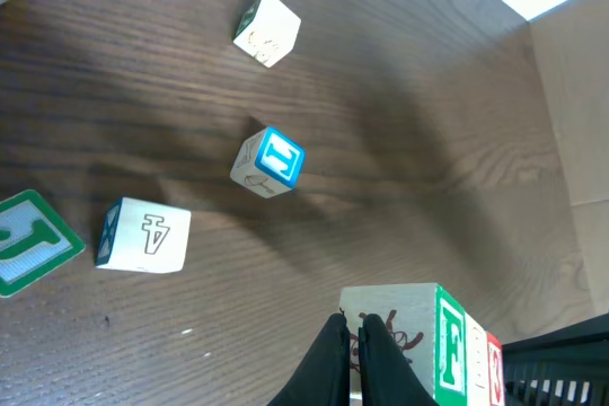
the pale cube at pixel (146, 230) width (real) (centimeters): 4
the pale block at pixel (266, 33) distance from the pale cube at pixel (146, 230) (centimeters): 15
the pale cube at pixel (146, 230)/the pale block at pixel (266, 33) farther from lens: pale block
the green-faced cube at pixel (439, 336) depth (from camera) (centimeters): 10
